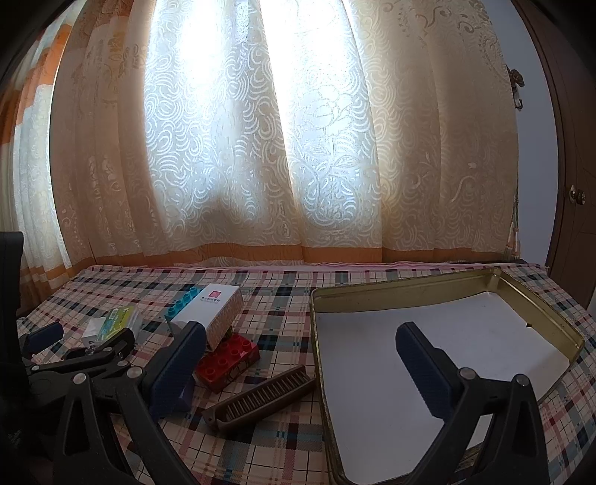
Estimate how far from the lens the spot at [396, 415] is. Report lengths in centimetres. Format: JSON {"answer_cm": 13.8}
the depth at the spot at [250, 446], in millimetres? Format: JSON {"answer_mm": 126}
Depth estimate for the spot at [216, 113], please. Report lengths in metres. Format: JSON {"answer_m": 0.323}
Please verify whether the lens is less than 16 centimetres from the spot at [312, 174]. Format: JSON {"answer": false}
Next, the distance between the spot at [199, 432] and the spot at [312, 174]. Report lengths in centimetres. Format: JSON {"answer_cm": 36.1}
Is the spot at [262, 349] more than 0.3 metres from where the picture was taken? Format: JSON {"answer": false}
